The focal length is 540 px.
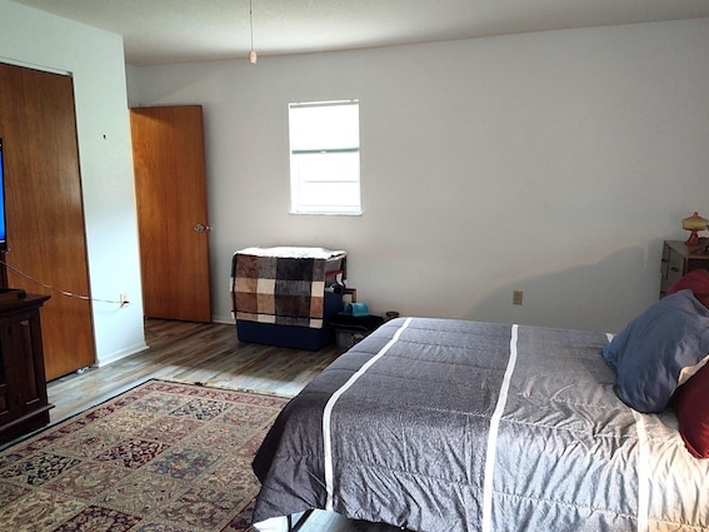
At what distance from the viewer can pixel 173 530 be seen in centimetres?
214

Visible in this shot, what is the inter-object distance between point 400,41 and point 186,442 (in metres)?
3.28

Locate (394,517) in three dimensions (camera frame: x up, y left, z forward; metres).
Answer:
(-0.86, -0.14, 1.83)

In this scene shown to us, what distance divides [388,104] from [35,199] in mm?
2682

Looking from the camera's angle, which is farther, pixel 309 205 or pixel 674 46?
pixel 309 205

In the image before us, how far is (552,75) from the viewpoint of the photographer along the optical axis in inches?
157

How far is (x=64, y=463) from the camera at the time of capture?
2.64m

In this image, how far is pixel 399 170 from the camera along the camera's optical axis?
4515 millimetres

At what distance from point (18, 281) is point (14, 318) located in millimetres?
707

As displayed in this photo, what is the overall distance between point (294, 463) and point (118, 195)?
3079mm

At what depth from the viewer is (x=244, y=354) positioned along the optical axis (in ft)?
14.2

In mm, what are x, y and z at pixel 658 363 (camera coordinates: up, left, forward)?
(-330, -1029, 1799)

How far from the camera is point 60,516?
2230 millimetres

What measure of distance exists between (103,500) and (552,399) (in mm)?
1915

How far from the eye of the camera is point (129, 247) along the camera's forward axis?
4383 millimetres

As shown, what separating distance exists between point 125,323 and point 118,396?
1.00m

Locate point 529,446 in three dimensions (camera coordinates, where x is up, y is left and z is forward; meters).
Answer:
(-0.57, -0.55, 1.67)

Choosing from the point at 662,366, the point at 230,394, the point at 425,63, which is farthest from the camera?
the point at 425,63

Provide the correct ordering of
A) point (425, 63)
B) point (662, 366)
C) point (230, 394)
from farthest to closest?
point (425, 63), point (230, 394), point (662, 366)

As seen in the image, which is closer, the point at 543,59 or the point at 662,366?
the point at 662,366

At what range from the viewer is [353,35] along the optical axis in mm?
4066

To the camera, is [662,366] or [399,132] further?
[399,132]

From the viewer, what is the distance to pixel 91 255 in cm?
401
